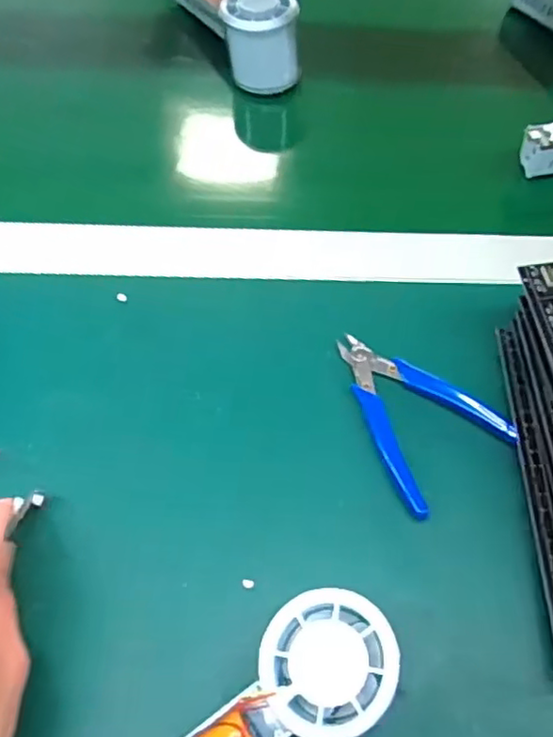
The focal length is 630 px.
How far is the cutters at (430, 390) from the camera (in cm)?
37.4
